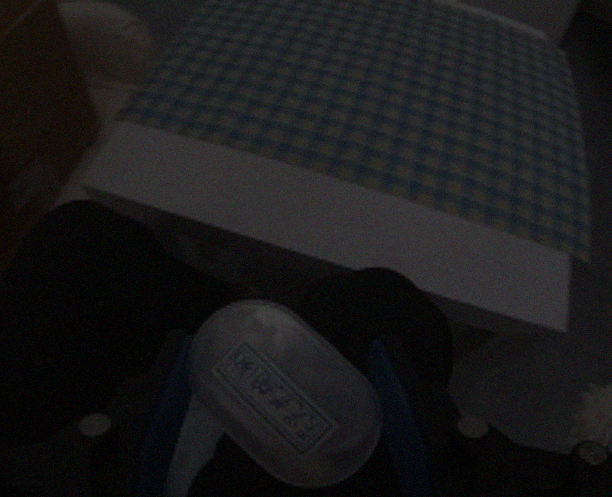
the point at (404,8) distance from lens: 24.4 inches
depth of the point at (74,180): 20.0 inches
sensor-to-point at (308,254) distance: 16.6 inches
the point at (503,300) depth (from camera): 16.1 inches
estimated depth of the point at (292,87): 20.5 inches
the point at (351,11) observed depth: 23.9 inches
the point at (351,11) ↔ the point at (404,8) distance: 3.7 inches
